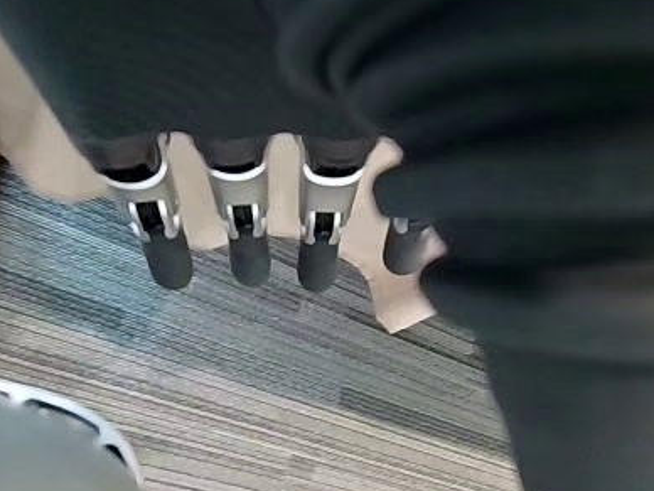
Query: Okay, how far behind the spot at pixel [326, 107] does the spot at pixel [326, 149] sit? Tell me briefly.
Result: About 4.3 cm further away.
